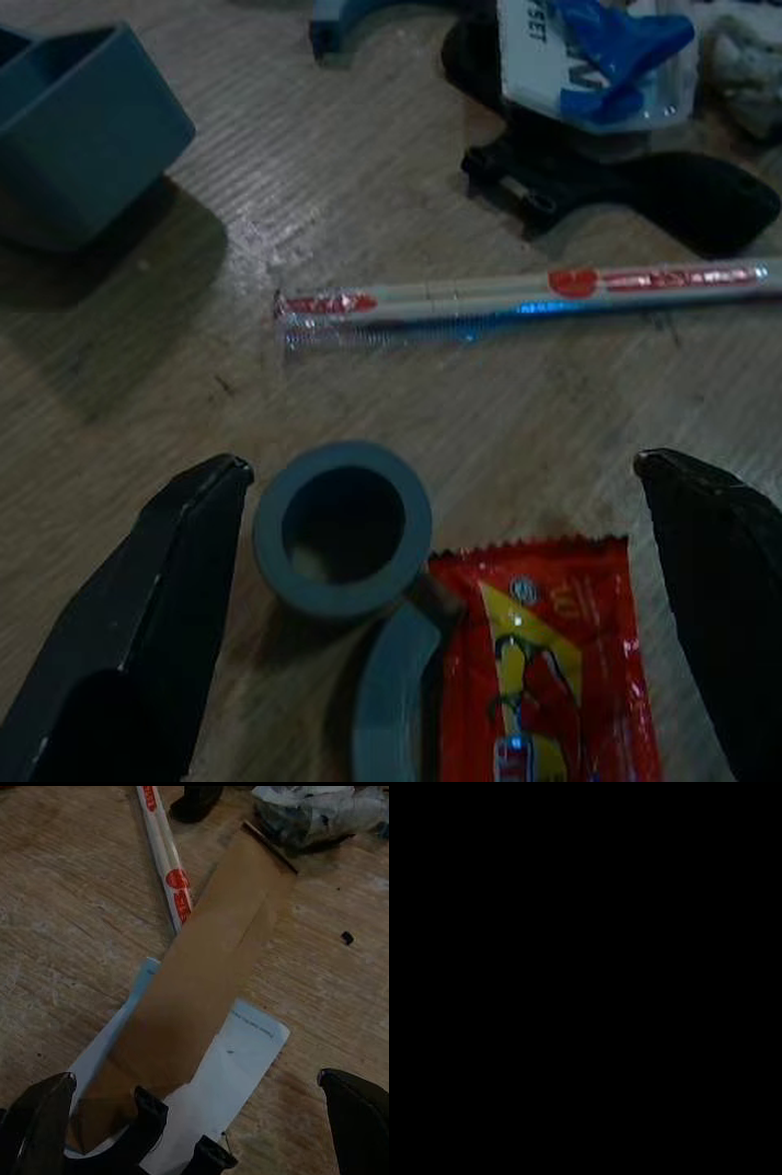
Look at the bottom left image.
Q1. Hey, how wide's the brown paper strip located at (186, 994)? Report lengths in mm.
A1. 26 mm

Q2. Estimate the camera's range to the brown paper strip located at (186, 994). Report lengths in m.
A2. 0.139 m

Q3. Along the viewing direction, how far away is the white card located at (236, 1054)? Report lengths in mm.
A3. 134 mm

